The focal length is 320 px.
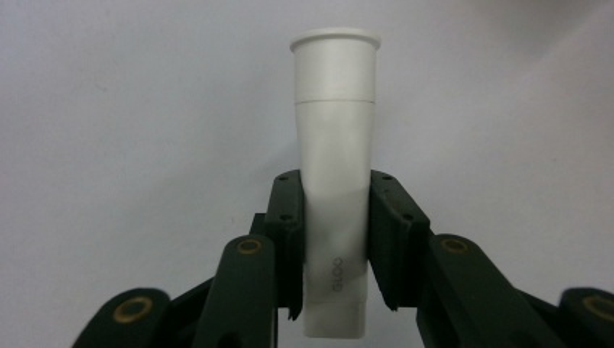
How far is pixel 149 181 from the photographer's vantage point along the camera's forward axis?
154mm

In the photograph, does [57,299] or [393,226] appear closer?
[393,226]

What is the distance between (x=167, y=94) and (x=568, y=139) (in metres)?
0.208

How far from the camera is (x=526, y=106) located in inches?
6.43

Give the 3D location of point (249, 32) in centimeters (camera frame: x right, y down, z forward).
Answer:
(-3.0, -7.4, 16.3)

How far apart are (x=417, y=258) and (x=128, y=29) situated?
176mm

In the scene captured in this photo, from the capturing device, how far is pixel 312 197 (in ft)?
0.266

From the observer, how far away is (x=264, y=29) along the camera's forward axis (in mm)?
164

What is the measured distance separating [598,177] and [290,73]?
0.167m

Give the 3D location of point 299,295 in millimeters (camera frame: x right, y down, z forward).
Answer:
(-2, 29, 75)

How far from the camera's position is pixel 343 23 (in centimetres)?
16.5

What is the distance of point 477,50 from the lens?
0.166 meters

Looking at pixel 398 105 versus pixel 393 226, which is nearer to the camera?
pixel 393 226

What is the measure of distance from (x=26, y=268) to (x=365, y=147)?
17.1 cm

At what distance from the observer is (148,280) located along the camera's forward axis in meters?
0.149

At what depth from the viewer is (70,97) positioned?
15.7cm

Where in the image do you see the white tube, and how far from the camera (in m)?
[335, 181], 0.079 m
